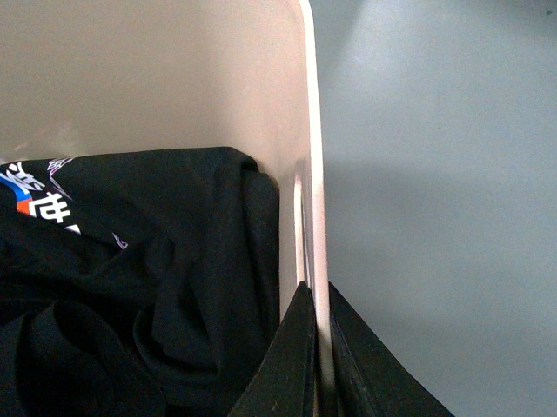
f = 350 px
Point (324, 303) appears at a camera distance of 8.2 centimeters.
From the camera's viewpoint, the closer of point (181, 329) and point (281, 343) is point (281, 343).
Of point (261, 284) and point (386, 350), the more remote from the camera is point (261, 284).
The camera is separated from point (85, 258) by 25.6 centimeters.
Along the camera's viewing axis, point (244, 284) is 19.7 centimeters out.
